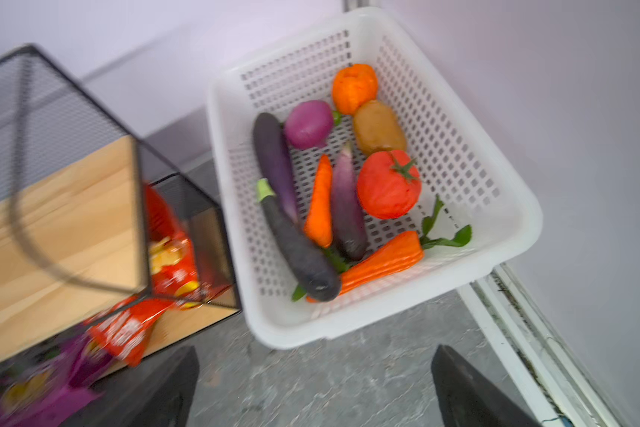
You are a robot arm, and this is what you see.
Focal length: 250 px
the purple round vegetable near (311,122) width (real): 7.0 cm
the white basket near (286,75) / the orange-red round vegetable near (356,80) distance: 10.6 cm
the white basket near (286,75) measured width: 26.4 cm
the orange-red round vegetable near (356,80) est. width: 6.5 cm
